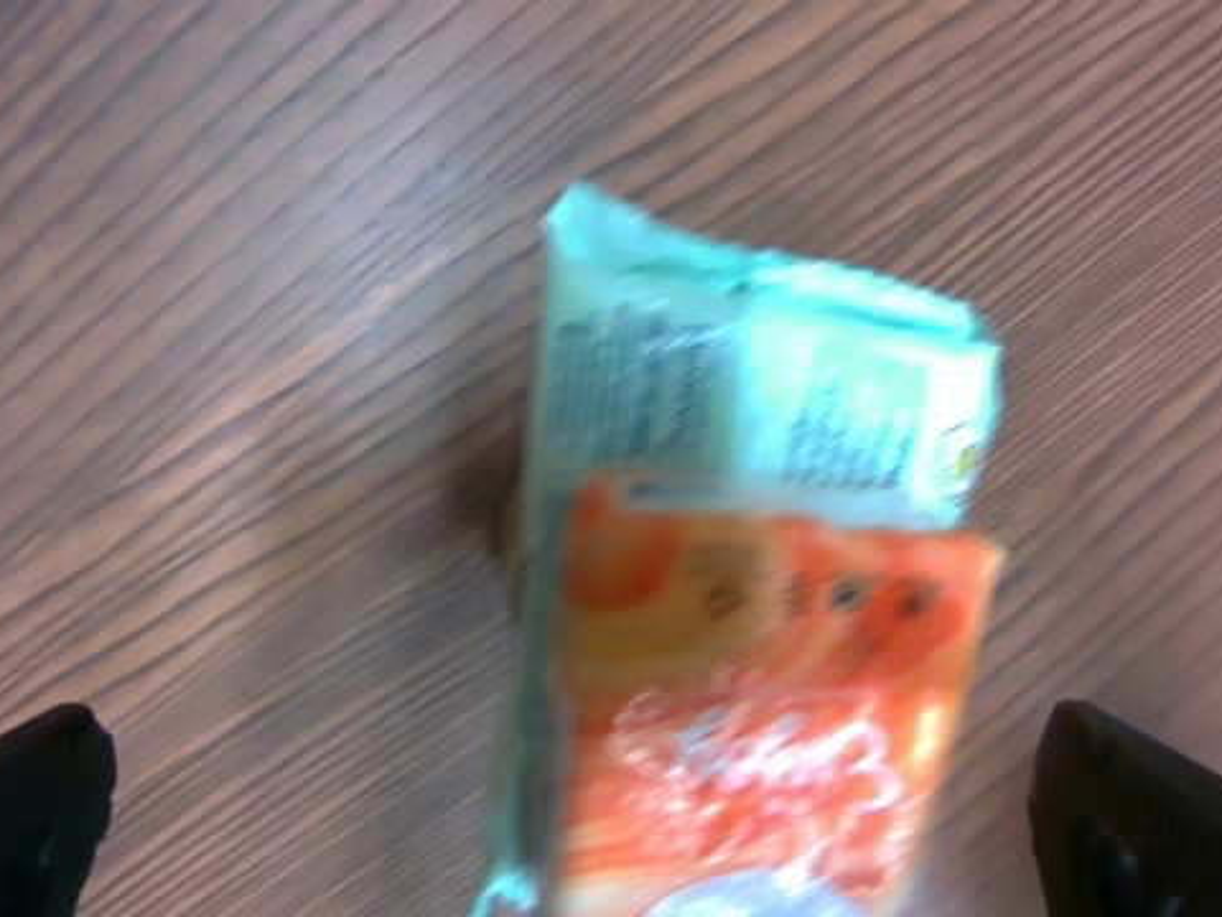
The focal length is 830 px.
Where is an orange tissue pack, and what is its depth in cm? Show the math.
Pixel: (770, 632)
Edges: (559, 692), (947, 751)
Size in pixels = √((947 - 559)² + (751 - 692)²) = 392 px
Physical size ≈ 5.4 cm
Distance from the camera = focal length × physical size / size in pixels = 830 × 5.4 / 392 = 11.4 cm
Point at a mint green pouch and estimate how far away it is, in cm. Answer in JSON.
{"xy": [759, 370], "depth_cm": 12.2}
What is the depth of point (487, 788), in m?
0.247
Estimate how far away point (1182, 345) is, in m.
0.250
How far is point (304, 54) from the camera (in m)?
0.215
